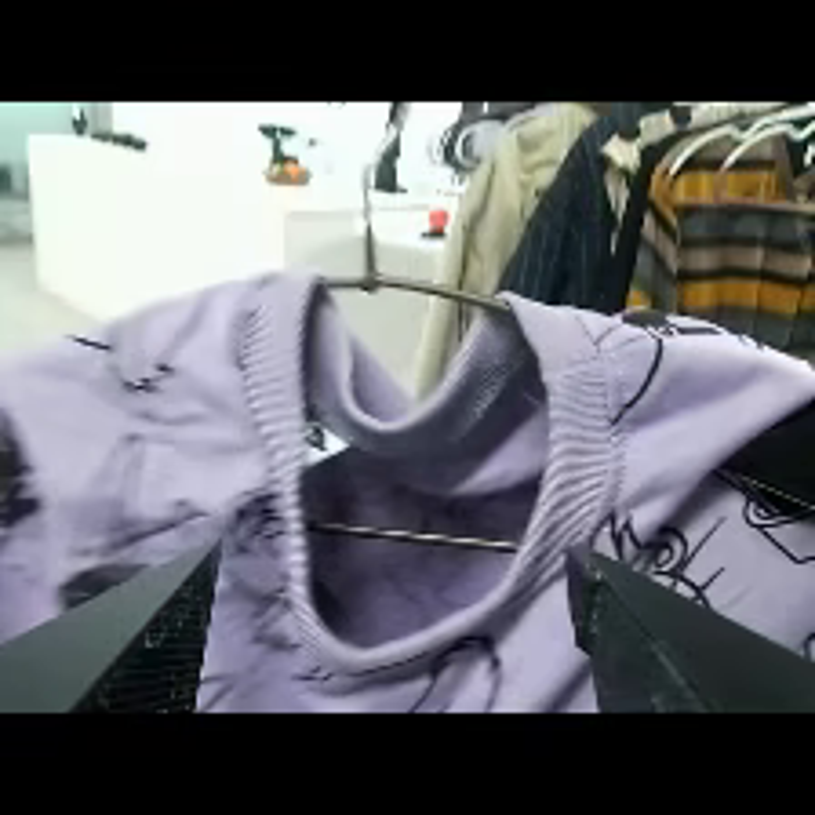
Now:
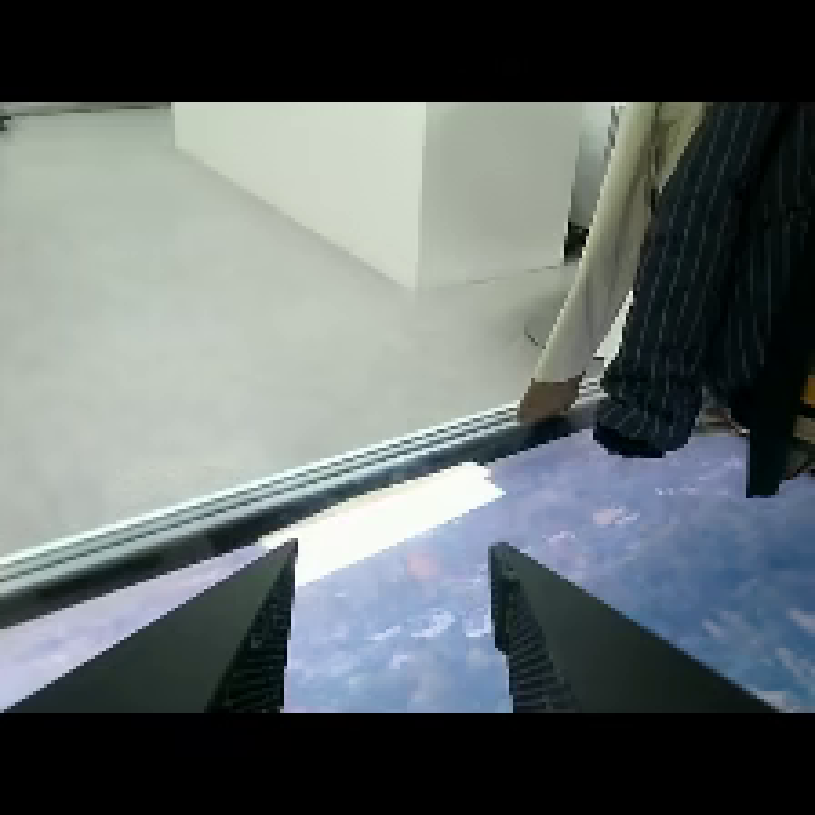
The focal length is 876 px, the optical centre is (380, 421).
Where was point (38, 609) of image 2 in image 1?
out of view
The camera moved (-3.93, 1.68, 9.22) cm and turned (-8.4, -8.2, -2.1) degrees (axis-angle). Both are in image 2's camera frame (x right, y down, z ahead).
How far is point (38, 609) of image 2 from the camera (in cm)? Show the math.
In image 1: out of view, so can't triangulate
Estimated depth ≈ 83.1 cm
